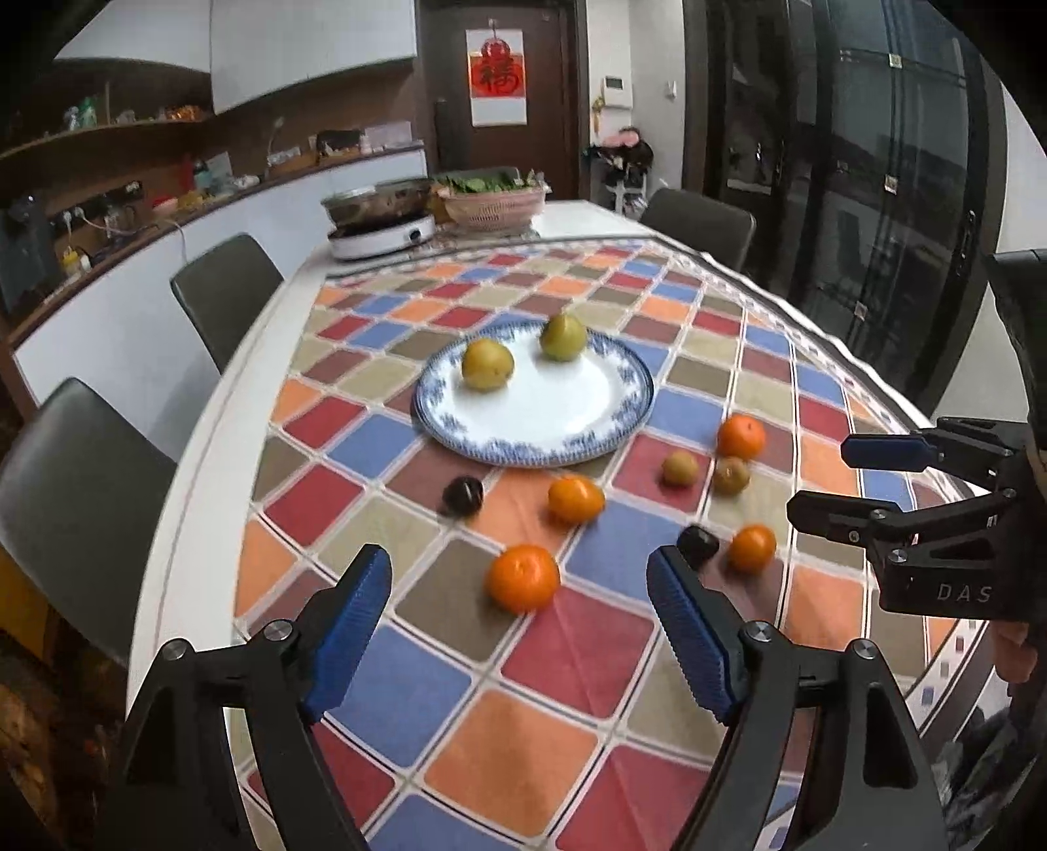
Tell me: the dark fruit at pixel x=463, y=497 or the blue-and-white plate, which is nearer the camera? the dark fruit
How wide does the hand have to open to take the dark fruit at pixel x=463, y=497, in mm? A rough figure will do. 27 mm
